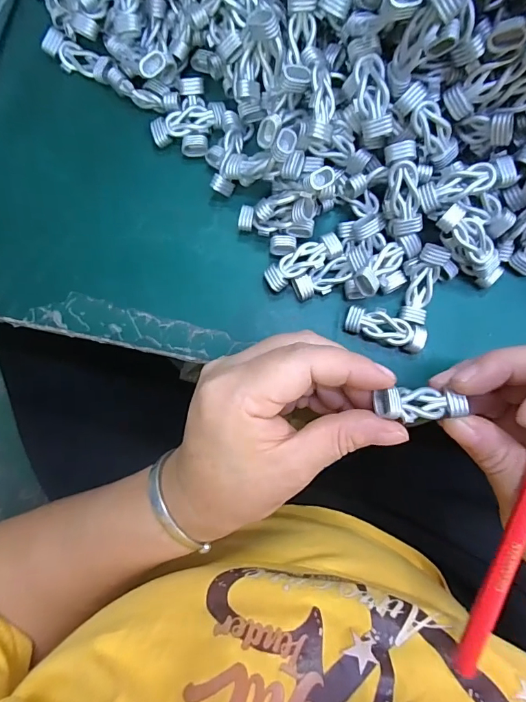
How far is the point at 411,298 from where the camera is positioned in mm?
243

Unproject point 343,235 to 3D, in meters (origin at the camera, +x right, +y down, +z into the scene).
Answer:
(0.047, -0.067, 0.245)

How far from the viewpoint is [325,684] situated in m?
0.169

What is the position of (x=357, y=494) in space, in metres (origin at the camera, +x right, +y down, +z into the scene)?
(0.082, 0.125, 0.369)

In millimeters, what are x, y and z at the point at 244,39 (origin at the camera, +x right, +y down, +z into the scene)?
(-10, -159, 217)

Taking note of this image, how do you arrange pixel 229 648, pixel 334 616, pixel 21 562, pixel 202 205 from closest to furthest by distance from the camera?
pixel 229 648, pixel 334 616, pixel 21 562, pixel 202 205

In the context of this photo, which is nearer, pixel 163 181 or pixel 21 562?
pixel 21 562

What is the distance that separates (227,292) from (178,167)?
0.268 feet

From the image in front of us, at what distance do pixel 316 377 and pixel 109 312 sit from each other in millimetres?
143

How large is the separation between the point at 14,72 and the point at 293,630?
0.344 meters

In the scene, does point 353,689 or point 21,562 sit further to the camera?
point 21,562

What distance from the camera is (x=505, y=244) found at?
23.6 cm

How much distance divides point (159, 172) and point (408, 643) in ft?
0.914

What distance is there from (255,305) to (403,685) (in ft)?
0.629

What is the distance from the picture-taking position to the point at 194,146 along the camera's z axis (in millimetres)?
250

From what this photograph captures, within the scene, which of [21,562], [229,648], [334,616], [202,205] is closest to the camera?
[229,648]

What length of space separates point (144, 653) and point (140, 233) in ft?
0.695

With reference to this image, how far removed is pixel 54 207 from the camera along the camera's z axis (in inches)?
10.33

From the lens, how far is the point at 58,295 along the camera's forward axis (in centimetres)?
25.5

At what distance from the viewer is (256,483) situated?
0.180 m

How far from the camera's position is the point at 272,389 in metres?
0.169

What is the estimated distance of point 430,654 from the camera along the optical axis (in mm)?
183
